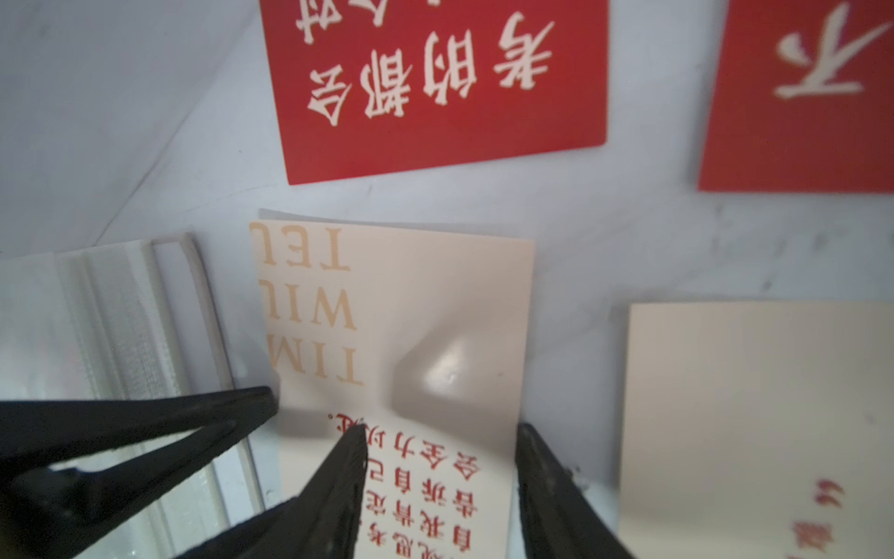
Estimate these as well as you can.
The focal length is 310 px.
the red card seen at (411,84) fingertip range: 9.9 centimeters
